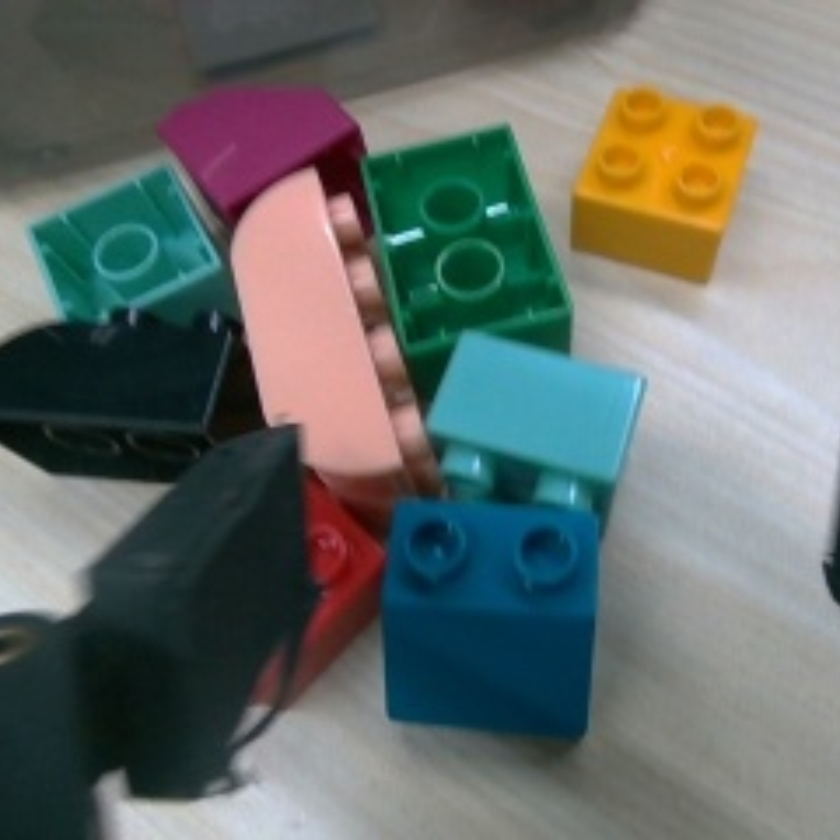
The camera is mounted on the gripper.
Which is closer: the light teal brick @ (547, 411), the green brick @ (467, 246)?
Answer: the light teal brick
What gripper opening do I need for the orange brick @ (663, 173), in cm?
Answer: approximately 3.2 cm
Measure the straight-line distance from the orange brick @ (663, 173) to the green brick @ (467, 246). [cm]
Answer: approximately 4.4 cm
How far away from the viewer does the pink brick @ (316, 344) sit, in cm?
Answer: approximately 12.8 cm
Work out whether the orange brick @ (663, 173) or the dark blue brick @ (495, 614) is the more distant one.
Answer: the orange brick
